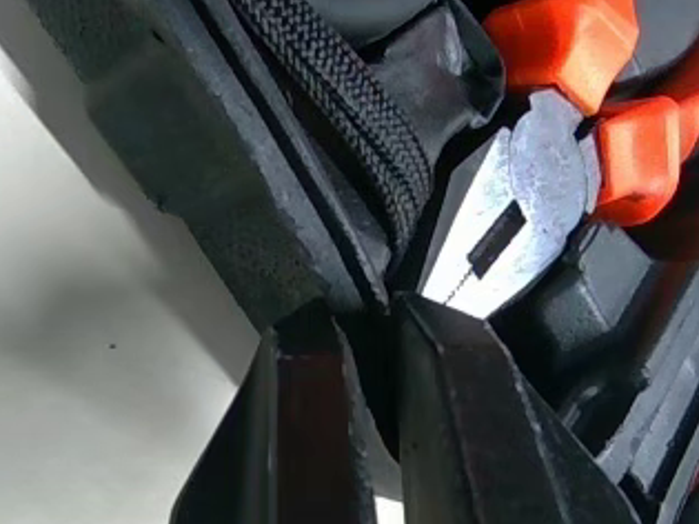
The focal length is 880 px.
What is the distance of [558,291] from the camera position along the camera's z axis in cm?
13.4

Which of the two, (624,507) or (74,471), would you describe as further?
(74,471)

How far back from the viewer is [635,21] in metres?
0.150

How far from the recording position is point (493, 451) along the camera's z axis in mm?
70

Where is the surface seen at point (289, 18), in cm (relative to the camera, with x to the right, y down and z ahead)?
(-0.7, -2.7, 9.8)

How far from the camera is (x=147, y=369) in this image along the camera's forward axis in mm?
117

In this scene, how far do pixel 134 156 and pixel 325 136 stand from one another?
2.3cm

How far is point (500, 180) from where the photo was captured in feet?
0.416

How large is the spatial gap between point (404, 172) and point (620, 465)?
5.5 cm

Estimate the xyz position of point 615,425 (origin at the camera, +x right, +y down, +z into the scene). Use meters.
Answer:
(0.038, 0.024, 0.129)

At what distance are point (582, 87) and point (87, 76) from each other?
0.254 feet

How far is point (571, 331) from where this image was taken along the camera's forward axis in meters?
0.135

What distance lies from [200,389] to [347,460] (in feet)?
0.187

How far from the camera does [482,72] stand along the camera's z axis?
130mm

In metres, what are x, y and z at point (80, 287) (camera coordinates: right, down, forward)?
(-0.035, 0.003, 0.113)

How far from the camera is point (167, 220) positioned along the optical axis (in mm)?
123

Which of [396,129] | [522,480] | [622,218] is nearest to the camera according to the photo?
[522,480]

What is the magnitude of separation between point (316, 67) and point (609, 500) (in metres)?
0.056

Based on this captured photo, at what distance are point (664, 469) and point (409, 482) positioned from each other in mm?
65

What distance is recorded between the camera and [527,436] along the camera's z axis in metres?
0.072

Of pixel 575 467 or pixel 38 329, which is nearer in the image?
pixel 575 467

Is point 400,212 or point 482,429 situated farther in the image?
point 400,212

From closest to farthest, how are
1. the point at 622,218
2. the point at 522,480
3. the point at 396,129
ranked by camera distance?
the point at 522,480
the point at 396,129
the point at 622,218
